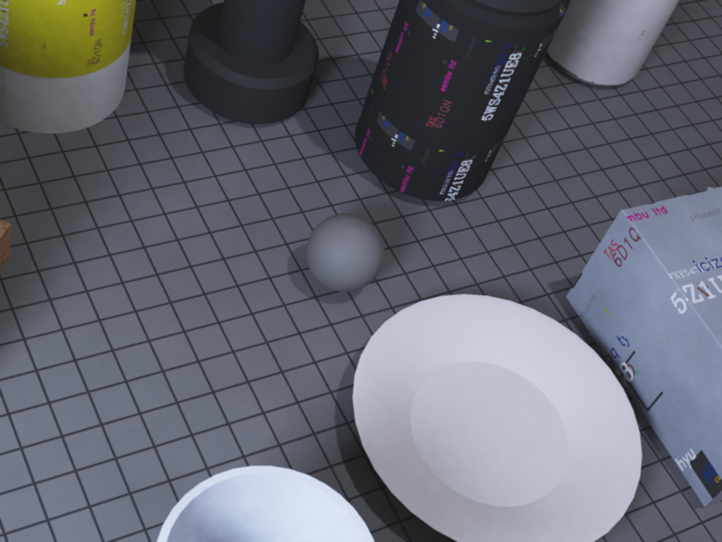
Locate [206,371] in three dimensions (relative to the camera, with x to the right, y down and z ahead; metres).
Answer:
(-0.073, 0.048, 0.549)

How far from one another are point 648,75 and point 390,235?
10.11 inches

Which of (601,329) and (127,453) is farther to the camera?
(601,329)

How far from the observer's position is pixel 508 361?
1.935 feet

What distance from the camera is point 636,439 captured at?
1.849 feet

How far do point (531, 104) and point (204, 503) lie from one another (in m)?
0.393

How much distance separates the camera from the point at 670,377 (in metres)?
0.573

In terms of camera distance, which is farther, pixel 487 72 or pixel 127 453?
pixel 487 72

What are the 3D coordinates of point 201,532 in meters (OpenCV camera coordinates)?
(-0.061, 0.100, 0.442)

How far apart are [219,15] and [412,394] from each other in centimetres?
24.7

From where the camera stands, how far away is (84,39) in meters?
0.574

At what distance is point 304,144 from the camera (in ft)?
2.162

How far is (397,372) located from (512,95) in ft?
0.512

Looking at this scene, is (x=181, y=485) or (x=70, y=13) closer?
(x=181, y=485)

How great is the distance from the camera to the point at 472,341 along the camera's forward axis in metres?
0.588

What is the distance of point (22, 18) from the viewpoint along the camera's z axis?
0.556m

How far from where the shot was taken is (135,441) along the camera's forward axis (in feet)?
1.696
